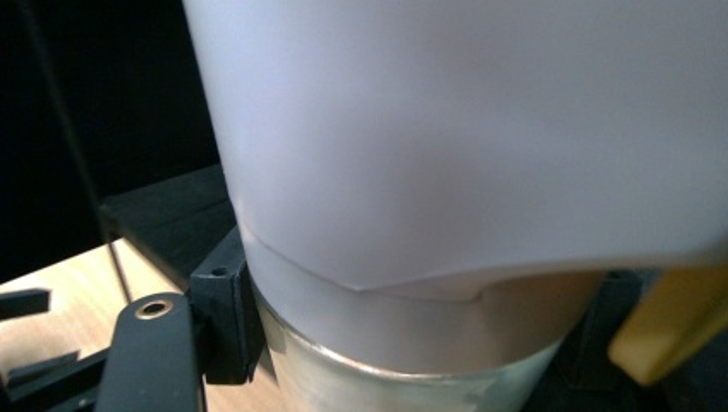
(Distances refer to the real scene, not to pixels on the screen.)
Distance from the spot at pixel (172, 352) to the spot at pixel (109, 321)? 399 mm.
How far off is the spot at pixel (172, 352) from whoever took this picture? 59 mm.
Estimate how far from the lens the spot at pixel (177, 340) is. 61 mm.
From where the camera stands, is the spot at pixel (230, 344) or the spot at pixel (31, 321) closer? The spot at pixel (230, 344).
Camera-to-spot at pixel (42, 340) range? 351 mm.
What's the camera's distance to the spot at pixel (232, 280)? 73 mm.
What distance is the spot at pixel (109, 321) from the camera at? 374 mm.
